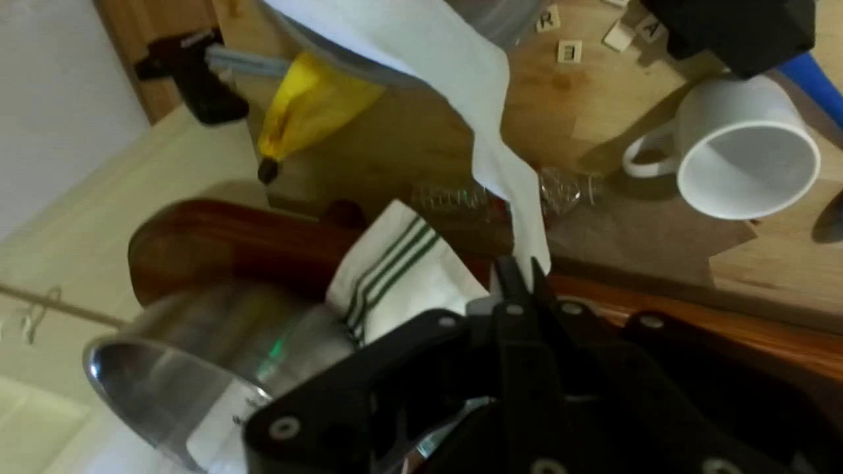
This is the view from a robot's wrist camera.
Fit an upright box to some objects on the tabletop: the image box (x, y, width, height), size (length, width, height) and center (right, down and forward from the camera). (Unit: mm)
1. white mug: [622, 76, 199, 144], [108, 80, 95], [220, -77, 362] mm

